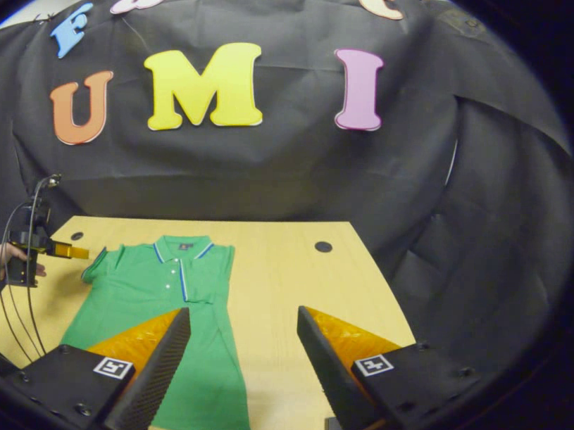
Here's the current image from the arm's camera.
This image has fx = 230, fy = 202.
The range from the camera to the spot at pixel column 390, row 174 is 72.8 centimetres.
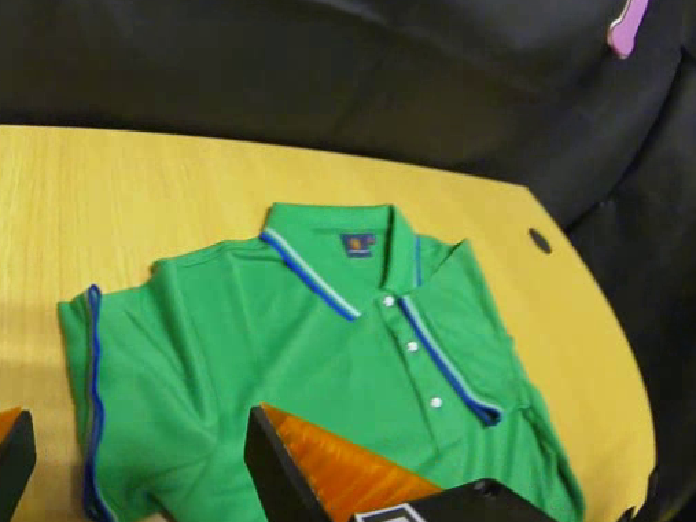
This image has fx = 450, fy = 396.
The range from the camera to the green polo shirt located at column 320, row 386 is 26.8 centimetres.
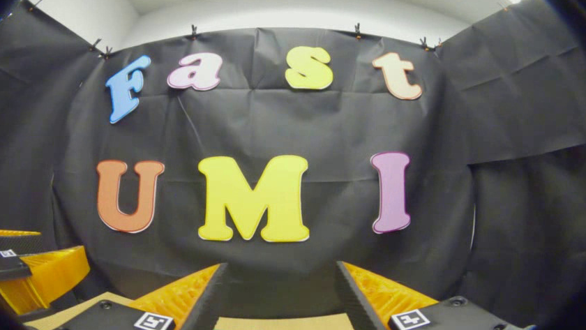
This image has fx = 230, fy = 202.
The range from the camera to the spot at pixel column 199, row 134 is 69.0 centimetres.
